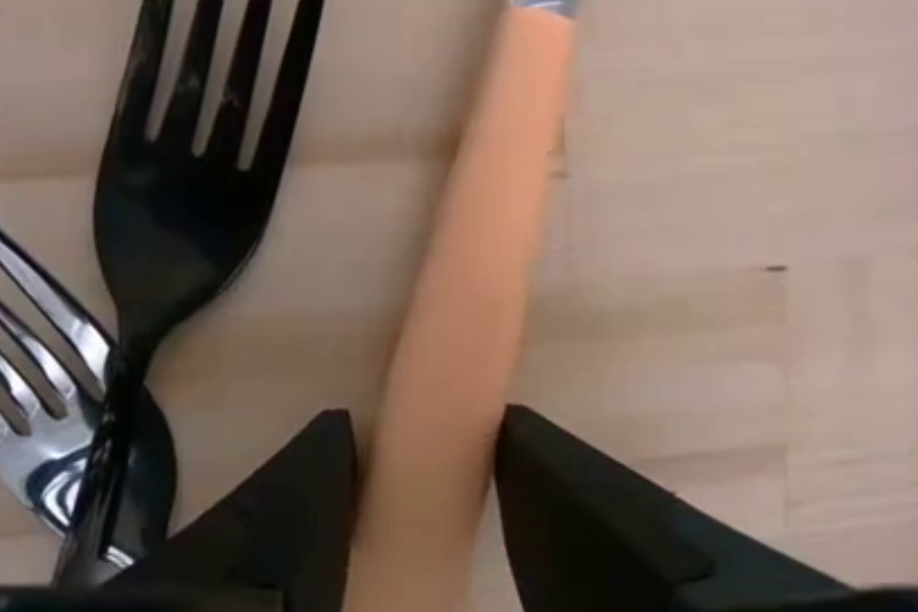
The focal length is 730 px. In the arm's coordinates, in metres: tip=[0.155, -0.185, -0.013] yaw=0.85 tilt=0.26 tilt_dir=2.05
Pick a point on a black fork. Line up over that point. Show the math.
Black fork: pixel (187, 147)
Where the gripper would land: (433, 429)
Offset right in the image ≈ -0.036 m
Offset up in the image ≈ 0.041 m
Image right, in the arm's axes = (cos(yaw), sin(yaw)) = (cos(0.85), sin(0.85)) = (0.660, 0.751)
Image up, in the arm's axes = (-sin(yaw), cos(yaw)) = (-0.751, 0.660)
Move = offset right · image right + offset up · image up = -0.036 · (0.660, 0.751) + 0.041 · (-0.751, 0.660) = (-0.055, 0.000) m
Target = tip + move = (0.155, -0.185) + (-0.055, 0.000) = (0.100, -0.185) m
Length of the move = √((-0.055)² + 0.000²) = 0.055 m
Lined up already (within 0.02 m)? 0.055 ≥ 0.02, so no
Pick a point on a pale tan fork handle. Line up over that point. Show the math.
Pale tan fork handle: pixel (469, 237)
Where the gripper would land: (433, 429)
Offset right in the image ≈ 0.001 m
Offset up in the image ≈ 0.029 m
Image right, in the arm's axes = (cos(yaw), sin(yaw)) = (cos(0.85), sin(0.85)) = (0.660, 0.751)
Image up, in the arm's axes = (-sin(yaw), cos(yaw)) = (-0.751, 0.660)
Move = offset right · image right + offset up · image up = 0.001 · (0.660, 0.751) + 0.029 · (-0.751, 0.660) = (-0.021, 0.020) m
Target = tip + move = (0.155, -0.185) + (-0.021, 0.020) = (0.134, -0.165) m
Length of the move = √((-0.021)² + 0.020²) = 0.029 m
Lined up already (within 0.02 m)? 0.029 ≥ 0.02, so no
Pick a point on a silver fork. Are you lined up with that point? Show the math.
Silver fork: pixel (48, 455)
Where the gripper would land: (433, 429)
Offset right in the image ≈ -0.056 m
Offset up in the image ≈ -0.001 m
Image right, in the arm's axes = (cos(yaw), sin(yaw)) = (cos(0.85), sin(0.85)) = (0.660, 0.751)
Image up, in the arm's axes = (-sin(yaw), cos(yaw)) = (-0.751, 0.660)
Move = offset right · image right + offset up · image up = -0.056 · (0.660, 0.751) + (-0.001) · (-0.751, 0.660) = (-0.036, -0.043) m
Target = tip + move = (0.155, -0.185) + (-0.036, -0.043) = (0.119, -0.228) m
Length of the move = √((-0.036)² + (-0.043)²) = 0.056 m
Lined up (within 0.02 m)? 0.056 ≥ 0.02, so no
